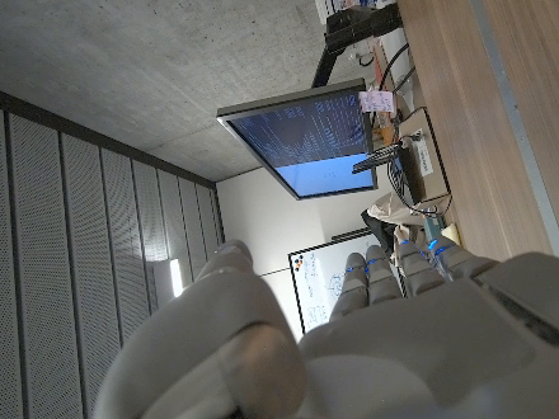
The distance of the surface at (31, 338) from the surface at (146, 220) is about 0.84 m.
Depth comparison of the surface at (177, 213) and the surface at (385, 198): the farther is the surface at (177, 213).
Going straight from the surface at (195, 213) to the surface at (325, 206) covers 1.09 m.
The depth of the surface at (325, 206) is 2.35 m.
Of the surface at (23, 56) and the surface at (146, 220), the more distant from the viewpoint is the surface at (146, 220).
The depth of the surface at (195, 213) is 2.52 m.
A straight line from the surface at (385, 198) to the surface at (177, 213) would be 1.65 m long.
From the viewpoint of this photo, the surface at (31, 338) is 1.43 m away.
